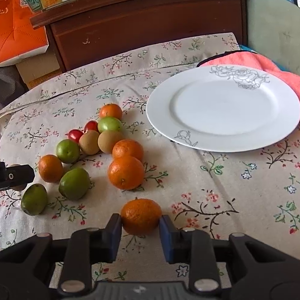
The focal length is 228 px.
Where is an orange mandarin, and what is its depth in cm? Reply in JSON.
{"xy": [140, 215], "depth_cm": 13.8}
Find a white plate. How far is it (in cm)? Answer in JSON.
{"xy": [223, 111], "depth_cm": 26.7}
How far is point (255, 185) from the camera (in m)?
0.191
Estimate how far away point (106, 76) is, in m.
0.430
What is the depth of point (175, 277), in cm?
15.4
